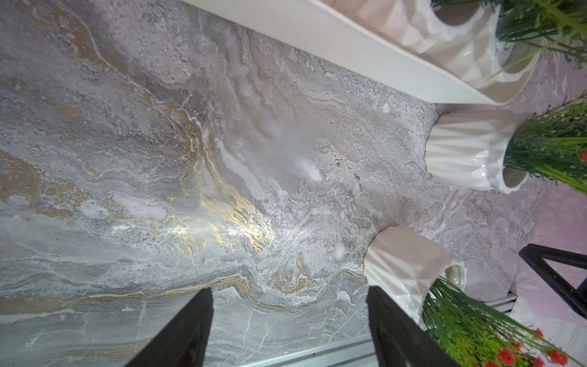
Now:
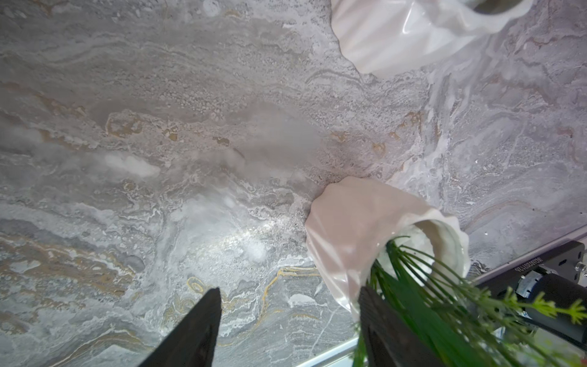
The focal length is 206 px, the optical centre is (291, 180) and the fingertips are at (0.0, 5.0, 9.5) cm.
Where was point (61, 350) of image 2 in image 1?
[202, 278]
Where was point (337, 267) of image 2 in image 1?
[409, 276]
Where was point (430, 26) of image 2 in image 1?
[485, 178]
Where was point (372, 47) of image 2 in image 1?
[450, 168]
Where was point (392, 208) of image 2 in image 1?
[444, 253]
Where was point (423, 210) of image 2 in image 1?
[457, 260]
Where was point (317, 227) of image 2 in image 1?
[388, 249]
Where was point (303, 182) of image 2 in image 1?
[379, 219]
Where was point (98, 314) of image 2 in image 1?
[238, 259]
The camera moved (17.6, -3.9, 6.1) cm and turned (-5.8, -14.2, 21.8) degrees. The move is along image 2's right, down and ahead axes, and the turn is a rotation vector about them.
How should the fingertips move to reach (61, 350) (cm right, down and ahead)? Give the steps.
In image 1: (202, 278)
Lens distortion: small
Without the rotation = (202, 278) rotated by (5.8, 14.2, -21.8) degrees = (293, 264)
Disparity in x = 293 - 61 = 232 px
Pixels from centre = 293 - 291 = 2 px
Depth = (focal length * move right - pixels from centre * move ahead) / disparity = (206 * 17.6 - 2 * 6.1) / 232 = (3625.6 - 12.2) / 232 = 3613.4 / 232 = 15.6 cm
Right of the camera ~ -17.4 cm
Down from the camera ~ 12.1 cm
From the fingertips = (right, down, depth) - fingertips = (-17.4, 12.1, 15.6) - (0.0, 5.0, 9.5) = (-17.4, 7.1, 6.1) cm
Between the fingers? no
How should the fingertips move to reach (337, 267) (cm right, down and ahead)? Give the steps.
In image 1: (409, 276)
Lens distortion: small
Without the rotation = (409, 276) rotated by (5.8, 14.2, -21.8) degrees = (514, 200)
Disparity in x = 514 - 337 = 177 px
Pixels from centre = 514 - 291 = 223 px
Depth = (focal length * move right - pixels from centre * move ahead) / disparity = (206 * 17.6 - 223 * 6.1) / 177 = (3625.6 - 1360.3) / 177 = 2265.3 / 177 = 12.8 cm
Right of the camera ~ 2.9 cm
Down from the camera ~ 5.1 cm
From the fingertips = (right, down, depth) - fingertips = (2.9, 5.1, 12.8) - (0.0, 5.0, 9.5) = (2.9, 0.1, 3.3) cm
Between the fingers? no
